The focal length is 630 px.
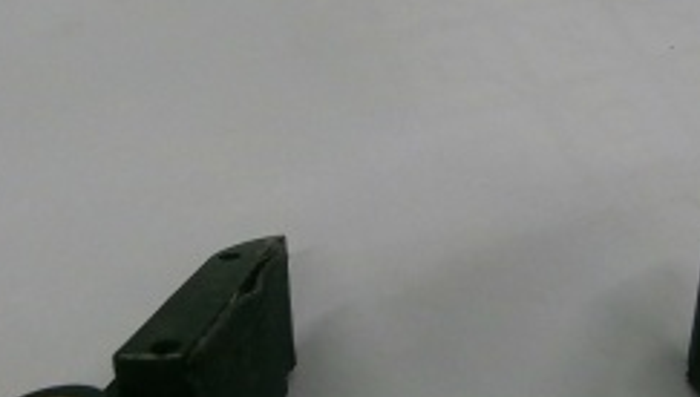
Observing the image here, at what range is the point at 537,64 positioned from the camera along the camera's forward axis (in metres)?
0.18

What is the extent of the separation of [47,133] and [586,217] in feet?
0.48

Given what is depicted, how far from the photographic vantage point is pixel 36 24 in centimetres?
20.7

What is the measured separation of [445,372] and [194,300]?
0.236 ft

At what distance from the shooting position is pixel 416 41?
193 millimetres

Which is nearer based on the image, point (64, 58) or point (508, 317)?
point (508, 317)

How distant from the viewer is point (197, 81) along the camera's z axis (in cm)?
19.0

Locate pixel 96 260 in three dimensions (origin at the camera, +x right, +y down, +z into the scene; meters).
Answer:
(-0.059, 0.015, 0.157)

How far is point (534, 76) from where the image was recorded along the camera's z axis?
183 millimetres

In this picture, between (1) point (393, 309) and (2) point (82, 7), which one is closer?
(1) point (393, 309)

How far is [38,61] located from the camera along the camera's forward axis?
199mm

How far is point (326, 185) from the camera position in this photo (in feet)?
0.55

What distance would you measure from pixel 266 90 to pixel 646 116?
110 millimetres

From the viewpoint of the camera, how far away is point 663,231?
0.15m

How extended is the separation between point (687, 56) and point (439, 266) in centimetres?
10.6

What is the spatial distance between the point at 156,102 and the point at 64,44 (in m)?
0.04

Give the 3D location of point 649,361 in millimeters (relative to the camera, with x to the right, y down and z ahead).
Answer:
(67, 36, 130)

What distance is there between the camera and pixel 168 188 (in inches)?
6.75

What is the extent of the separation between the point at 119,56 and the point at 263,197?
0.07 metres

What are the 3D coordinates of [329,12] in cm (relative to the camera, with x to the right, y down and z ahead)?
(-0.5, -5.8, 20.2)
